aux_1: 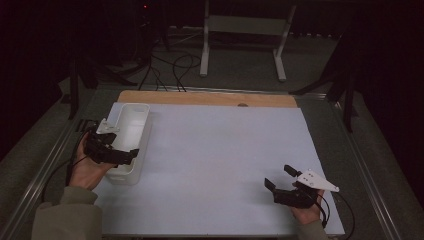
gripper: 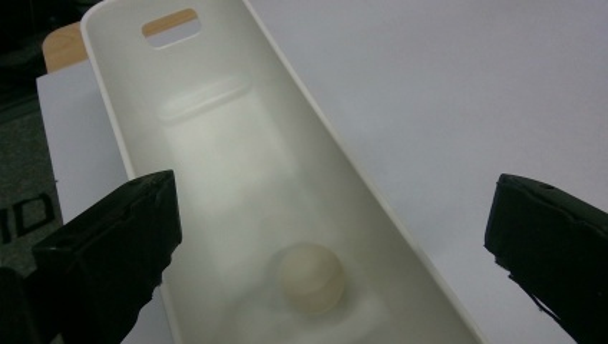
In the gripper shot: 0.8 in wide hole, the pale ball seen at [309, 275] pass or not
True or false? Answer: false
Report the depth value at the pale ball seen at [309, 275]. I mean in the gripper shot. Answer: 8.1 in
